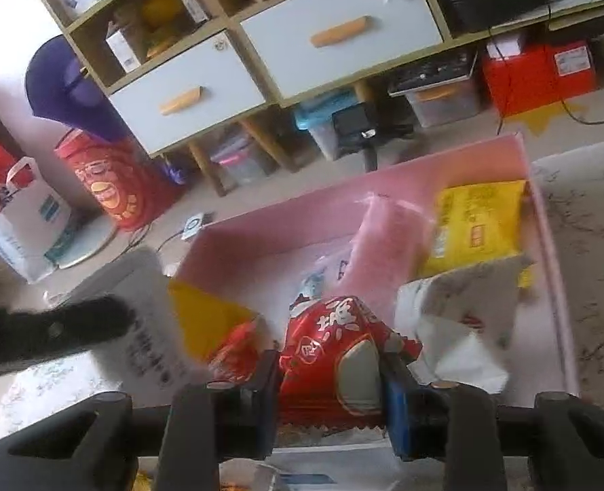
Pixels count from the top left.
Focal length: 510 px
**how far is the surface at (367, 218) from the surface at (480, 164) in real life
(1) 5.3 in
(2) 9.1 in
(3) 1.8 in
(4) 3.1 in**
4

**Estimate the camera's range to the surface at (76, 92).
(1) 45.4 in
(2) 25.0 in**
1

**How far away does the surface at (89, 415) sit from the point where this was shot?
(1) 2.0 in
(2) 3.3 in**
2

